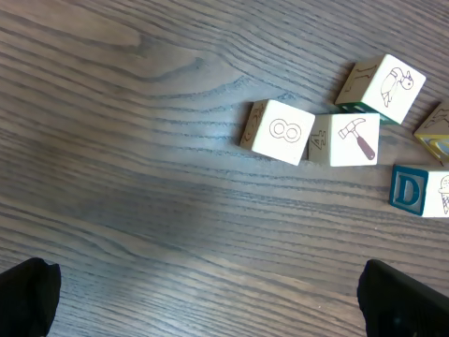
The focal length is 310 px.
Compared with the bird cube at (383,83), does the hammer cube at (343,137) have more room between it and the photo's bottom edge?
no
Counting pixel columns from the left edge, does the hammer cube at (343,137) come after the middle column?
yes
